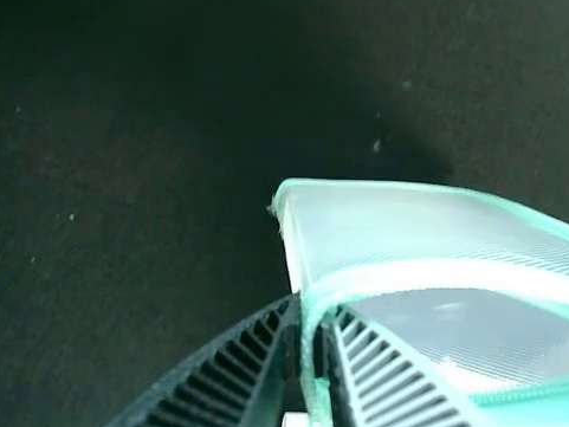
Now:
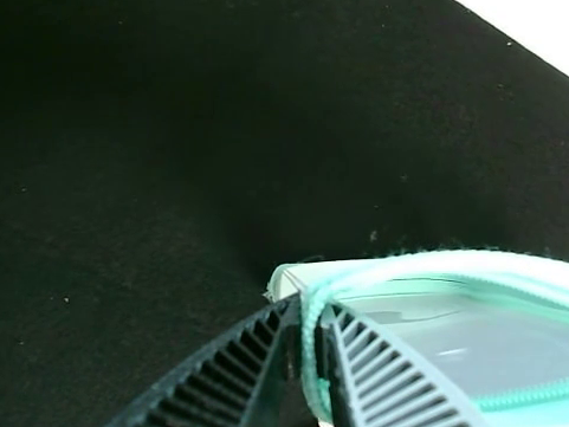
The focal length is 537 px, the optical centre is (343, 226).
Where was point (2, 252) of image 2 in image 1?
[6, 171]
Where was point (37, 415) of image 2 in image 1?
[54, 327]
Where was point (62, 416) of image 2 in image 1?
[78, 328]
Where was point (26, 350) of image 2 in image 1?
[38, 266]
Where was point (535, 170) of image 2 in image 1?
[548, 72]
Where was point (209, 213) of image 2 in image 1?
[207, 127]
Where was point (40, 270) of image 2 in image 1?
[44, 188]
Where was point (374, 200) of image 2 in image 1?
[376, 109]
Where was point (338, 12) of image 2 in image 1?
out of view
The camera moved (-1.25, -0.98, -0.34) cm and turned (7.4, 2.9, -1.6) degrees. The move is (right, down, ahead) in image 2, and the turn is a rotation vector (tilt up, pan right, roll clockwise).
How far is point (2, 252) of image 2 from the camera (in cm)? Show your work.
In image 1: (6, 171)
Lens distortion: small
With the camera's turn undone = (6, 171) rotated by (-7.4, -2.9, 1.6) degrees = (-30, 230)
Parallax in x = -30 - 2 = -32 px
Pixels from centre = -30 - 343 = -373 px
Depth = (focal length * move right - pixels from centre * move ahead) / parallax = (537 * (-1.25) - (-373) * (-0.34)) / (-32) = (-671.25 - 126.82) / (-32) = -798.07 / (-32) = 24.9 cm
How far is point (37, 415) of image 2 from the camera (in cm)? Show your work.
In image 1: (54, 327)
Lens distortion: small
With the camera's turn undone = (54, 327) rotated by (-7.4, -2.9, 1.6) degrees = (4, 396)
Parallax in x = 4 - 37 = -33 px
Pixels from centre = 4 - 343 = -339 px
Depth = (focal length * move right - pixels from centre * move ahead) / parallax = (537 * (-1.25) - (-339) * (-0.34)) / (-33) = (-671.25 - 115.26) / (-33) = -786.51 / (-33) = 23.8 cm
